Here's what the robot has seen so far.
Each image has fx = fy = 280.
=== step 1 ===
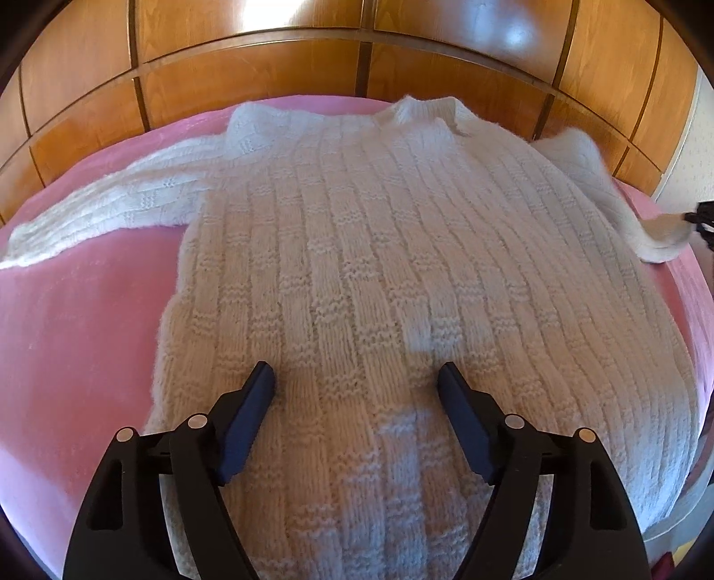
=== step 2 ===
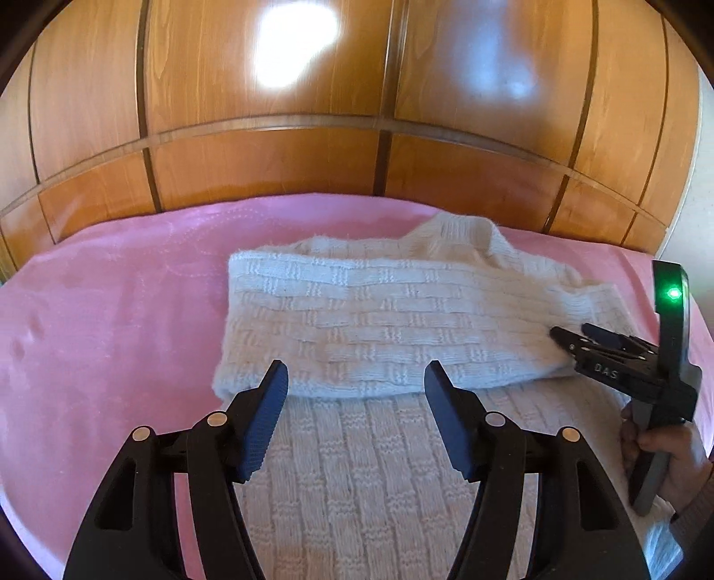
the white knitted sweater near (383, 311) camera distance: 21.7 cm.
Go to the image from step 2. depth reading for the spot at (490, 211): 43.5 cm.
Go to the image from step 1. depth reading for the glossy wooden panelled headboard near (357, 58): 31.8 cm.
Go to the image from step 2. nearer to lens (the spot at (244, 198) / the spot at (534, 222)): The spot at (244, 198).
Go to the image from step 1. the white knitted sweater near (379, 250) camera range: 14.8 cm.
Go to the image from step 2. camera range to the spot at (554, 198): 42.1 cm.
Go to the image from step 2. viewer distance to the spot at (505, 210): 43.6 cm.
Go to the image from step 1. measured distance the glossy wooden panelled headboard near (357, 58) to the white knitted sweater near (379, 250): 38.6 cm.
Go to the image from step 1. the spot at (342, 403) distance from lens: 10.6 cm.
